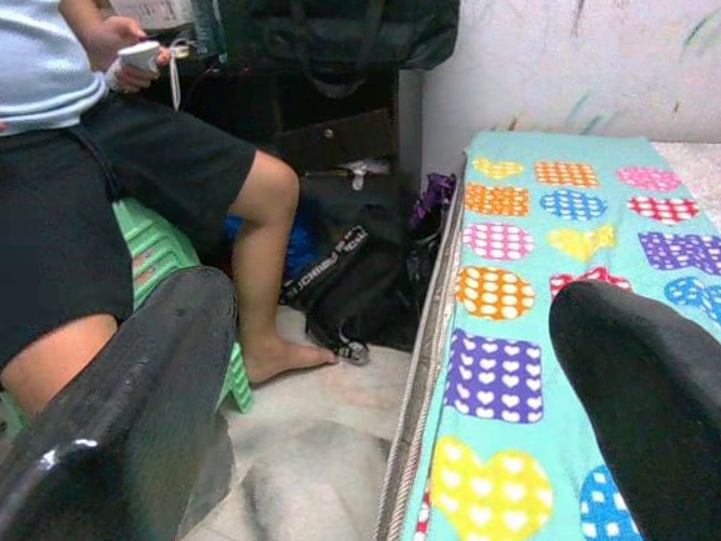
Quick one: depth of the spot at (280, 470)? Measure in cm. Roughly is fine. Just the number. 101
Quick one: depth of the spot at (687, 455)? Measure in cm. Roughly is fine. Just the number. 6
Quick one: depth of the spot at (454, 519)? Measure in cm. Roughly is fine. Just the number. 47
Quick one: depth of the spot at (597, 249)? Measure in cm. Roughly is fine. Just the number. 87
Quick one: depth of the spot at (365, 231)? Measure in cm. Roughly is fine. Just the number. 131
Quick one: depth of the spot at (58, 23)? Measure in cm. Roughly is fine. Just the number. 72
